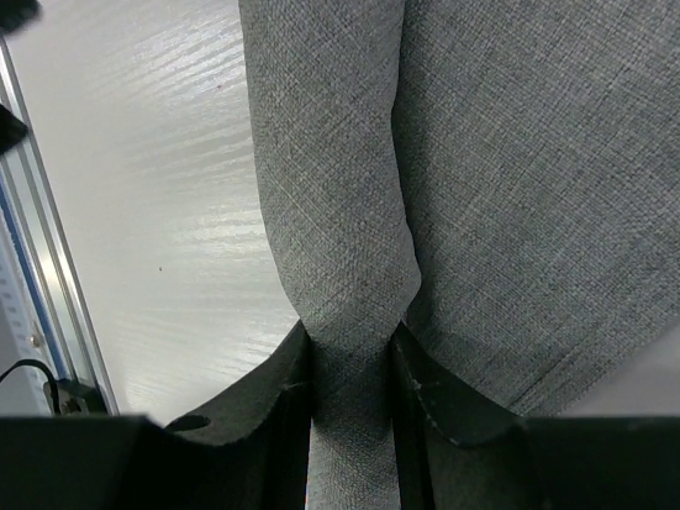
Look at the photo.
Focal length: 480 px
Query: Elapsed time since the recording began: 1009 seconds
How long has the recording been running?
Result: 1009 seconds
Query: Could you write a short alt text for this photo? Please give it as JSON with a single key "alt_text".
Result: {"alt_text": "Black gripper fingers pinching a fold of grey woven cloth above a pale table surface"}
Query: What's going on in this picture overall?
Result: A black two-fingered gripper is holding a bunched part of a grey woven cloth over a pale, shiny surface. More of the cloth spreads out to the right, and a metal rail and a black cable can be seen at the left edge.
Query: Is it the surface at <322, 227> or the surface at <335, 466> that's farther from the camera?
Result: The surface at <335, 466>.
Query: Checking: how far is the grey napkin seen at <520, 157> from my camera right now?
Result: 11.4 centimeters.
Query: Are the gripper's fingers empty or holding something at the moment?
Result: Holding some fabric
